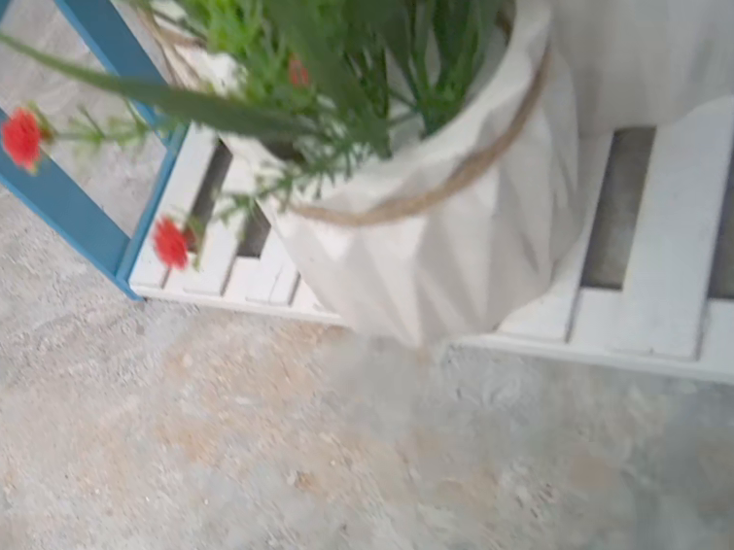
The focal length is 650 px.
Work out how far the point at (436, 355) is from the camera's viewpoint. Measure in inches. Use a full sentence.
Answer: By my estimate, the point at (436, 355) is 9.9 inches from the camera.
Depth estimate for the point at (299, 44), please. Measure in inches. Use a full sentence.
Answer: The photo places the point at (299, 44) at a depth of 4.7 inches.
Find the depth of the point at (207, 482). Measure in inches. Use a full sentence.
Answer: The range from the camera to the point at (207, 482) is 10.0 inches.
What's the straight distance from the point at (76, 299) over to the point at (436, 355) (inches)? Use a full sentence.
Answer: Measured point to point, the point at (76, 299) and the point at (436, 355) are 7.6 inches apart.
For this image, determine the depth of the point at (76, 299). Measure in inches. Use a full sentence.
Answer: Relative to the camera, the point at (76, 299) sits at a depth of 12.8 inches.
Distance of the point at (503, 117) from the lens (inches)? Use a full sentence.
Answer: From the lens, the point at (503, 117) is about 6.5 inches away.
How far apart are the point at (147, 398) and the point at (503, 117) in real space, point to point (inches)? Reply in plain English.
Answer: Straight-line distance, the point at (147, 398) to the point at (503, 117): 7.6 inches.
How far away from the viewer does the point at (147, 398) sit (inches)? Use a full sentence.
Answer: The distance from the camera to the point at (147, 398) is 11.1 inches.
